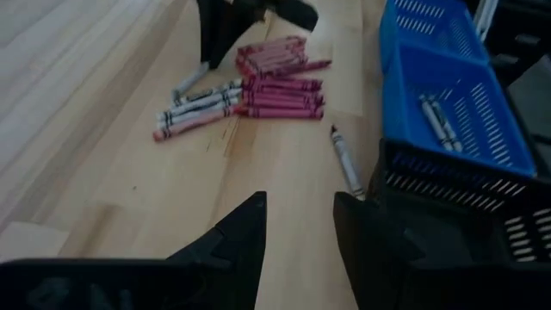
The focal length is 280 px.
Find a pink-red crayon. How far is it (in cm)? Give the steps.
Position in the image: (164, 133)
Endpoints: (153, 137), (243, 106)
Size in pixels = √((243 - 153)² + (137 - 106)²) = 95 px
Actual size ≈ 9.1 cm
Distance = focal length × actual size / size in pixels = 280 × 9.1 / 95 = 26.8 cm
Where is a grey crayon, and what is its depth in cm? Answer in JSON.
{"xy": [345, 156], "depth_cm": 27.0}
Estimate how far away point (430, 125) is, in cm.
32.0
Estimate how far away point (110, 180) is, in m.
0.221
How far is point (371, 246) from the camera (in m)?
0.074
